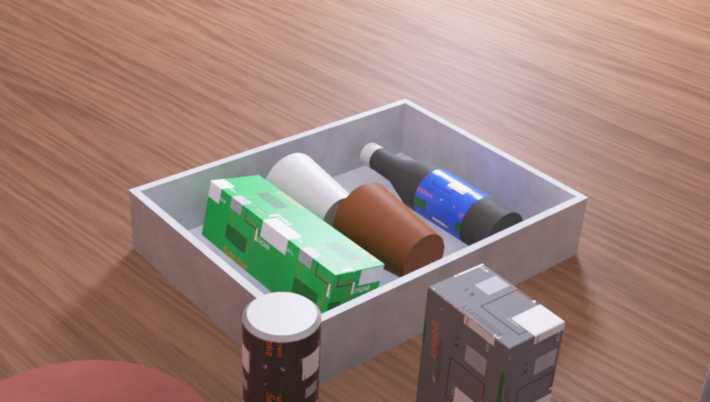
The camera is separated from the cup at [388, 229] by 3.5 feet.
Between the box at [286, 244] and the spot at [272, 87], the more distant from the lens is the spot at [272, 87].
The distance from the camera to the bottle at [441, 196] comes out to 3.8 feet.
The distance from the camera to the spot at [249, 55] comes out to 5.3 feet.
The camera depth at the spot at [95, 118] is 4.6 feet.
Along the camera's viewing axis, the spot at [356, 183] is 4.2 feet out.
